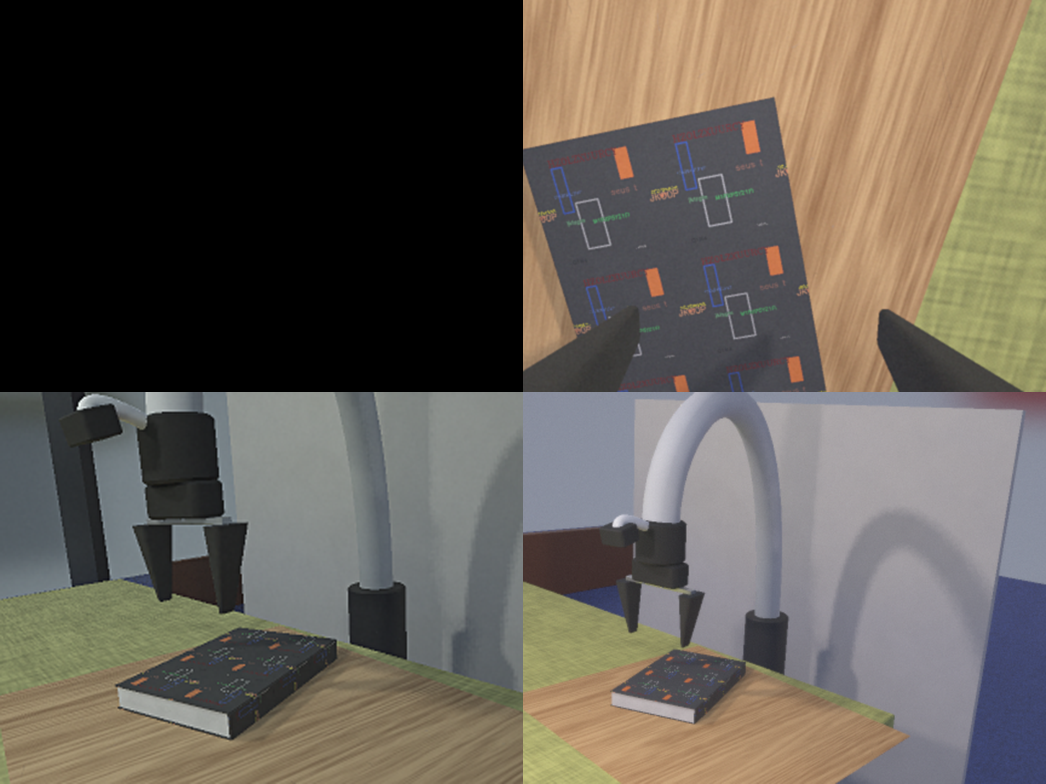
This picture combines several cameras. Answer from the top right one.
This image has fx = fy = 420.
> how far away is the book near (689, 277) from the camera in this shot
The book near (689, 277) sits about 21.2 cm away.
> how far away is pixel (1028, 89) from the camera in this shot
Pixel (1028, 89) sits about 23.1 cm away.
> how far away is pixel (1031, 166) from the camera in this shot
Pixel (1031, 166) sits about 23.8 cm away.
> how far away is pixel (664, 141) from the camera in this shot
Pixel (664, 141) sits about 19.9 cm away.
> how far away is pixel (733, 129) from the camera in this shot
Pixel (733, 129) sits about 20.0 cm away.
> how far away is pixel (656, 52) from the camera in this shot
Pixel (656, 52) sits about 21.2 cm away.
